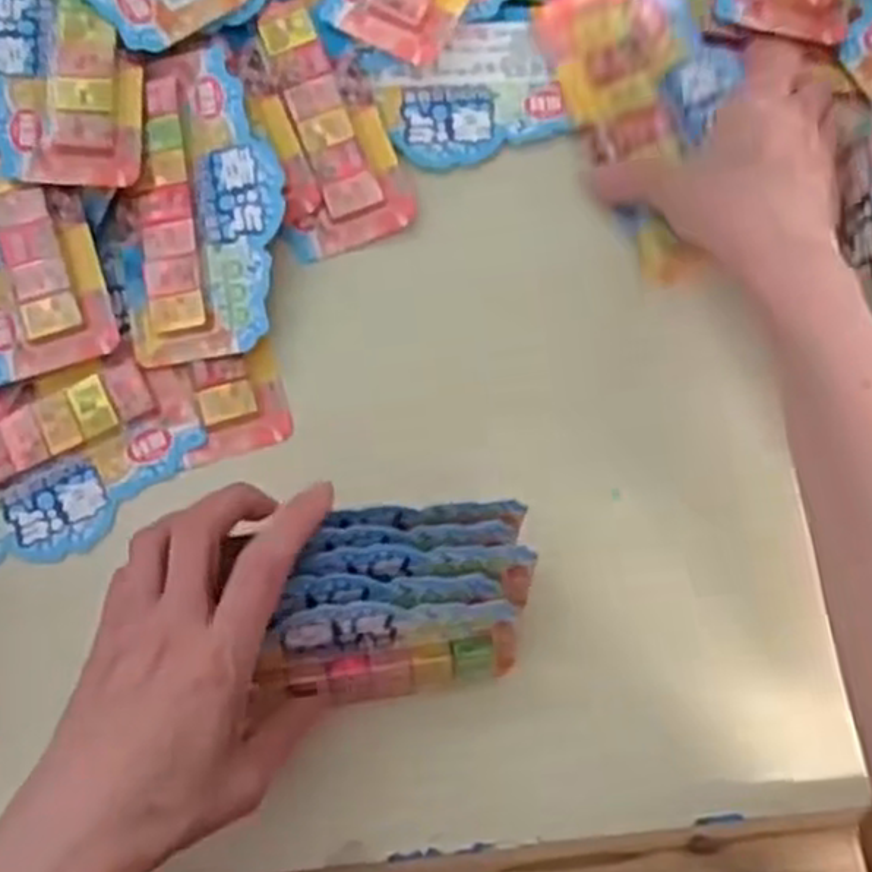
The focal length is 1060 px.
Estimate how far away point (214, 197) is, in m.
0.49
